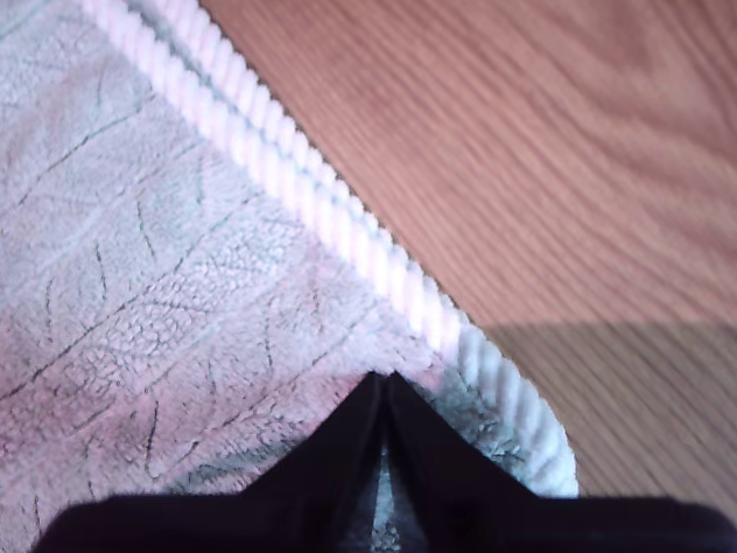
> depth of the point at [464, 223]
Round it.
Approximately 14cm.
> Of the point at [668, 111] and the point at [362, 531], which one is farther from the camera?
The point at [668, 111].
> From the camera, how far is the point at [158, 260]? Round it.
Approximately 14cm.
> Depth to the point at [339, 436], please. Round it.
Approximately 10cm.
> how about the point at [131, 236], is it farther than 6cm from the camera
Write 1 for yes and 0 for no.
1
